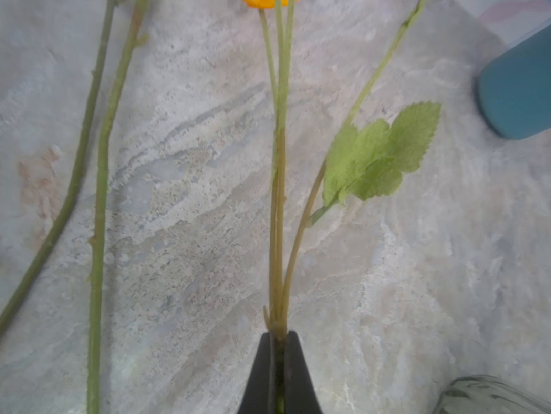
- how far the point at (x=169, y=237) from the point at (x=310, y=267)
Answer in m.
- approx 0.101 metres
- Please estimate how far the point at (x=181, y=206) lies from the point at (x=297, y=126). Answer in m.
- Somewhere around 0.110 metres.
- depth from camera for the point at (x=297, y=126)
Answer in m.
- 0.194 metres or so.
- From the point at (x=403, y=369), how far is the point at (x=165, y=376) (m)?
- Estimated: 0.177 metres.
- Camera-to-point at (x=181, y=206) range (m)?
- I'd estimate 0.152 metres.
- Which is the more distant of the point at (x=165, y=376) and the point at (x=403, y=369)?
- The point at (x=403, y=369) is farther.
